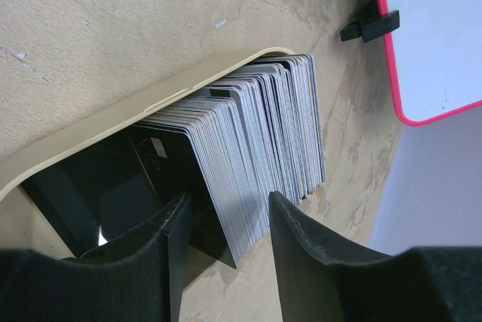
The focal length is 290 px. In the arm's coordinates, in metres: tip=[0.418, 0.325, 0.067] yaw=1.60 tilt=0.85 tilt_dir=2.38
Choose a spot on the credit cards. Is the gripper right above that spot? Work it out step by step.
Credit cards: pixel (258, 134)
Going straight down, the gripper lands at: (229, 195)
Error right in the picture ≈ 0.012 m
Error up in the picture ≈ 0.032 m
Picture right, in the arm's axes = (cos(yaw), sin(yaw)) = (cos(1.60), sin(1.60)) = (-0.029, 1.000)
Picture up, in the arm's axes = (-sin(yaw), cos(yaw)) = (-1.000, -0.029)
Move = error right × picture right + error up × picture up = 0.012 × (-0.029, 1.000) + 0.032 × (-1.000, -0.029) = (-0.032, 0.011) m
New position = tip + move = (0.418, 0.325) + (-0.032, 0.011) = (0.386, 0.336) m
Distance to move = √((-0.032)² + 0.011²) = 0.034 m
Lined up (within 0.02 m)? 0.034 ≥ 0.02, so no
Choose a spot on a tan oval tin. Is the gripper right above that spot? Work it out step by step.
Tan oval tin: pixel (98, 134)
Going straight down, the gripper lands at: (229, 195)
Error right in the picture ≈ -0.054 m
Error up in the picture ≈ 0.038 m
Picture right, in the arm's axes = (cos(yaw), sin(yaw)) = (cos(1.60), sin(1.60)) = (-0.029, 1.000)
Picture up, in the arm's axes = (-sin(yaw), cos(yaw)) = (-1.000, -0.029)
Move = error right × picture right + error up × picture up = -0.054 × (-0.029, 1.000) + 0.038 × (-1.000, -0.029) = (-0.036, -0.055) m
New position = tip + move = (0.418, 0.325) + (-0.036, -0.055) = (0.382, 0.270) m
Distance to move = √((-0.036)² + (-0.055)²) = 0.066 m
Lined up (within 0.02 m)? 0.066 ≥ 0.02, so no
